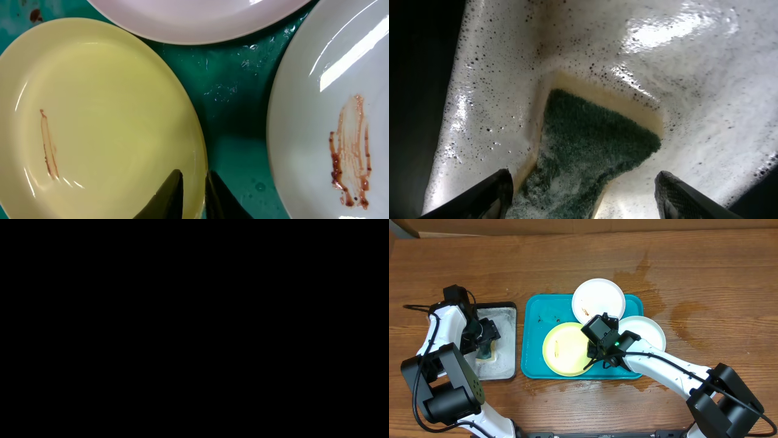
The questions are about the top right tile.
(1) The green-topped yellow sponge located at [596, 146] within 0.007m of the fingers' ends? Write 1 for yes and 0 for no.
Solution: 0
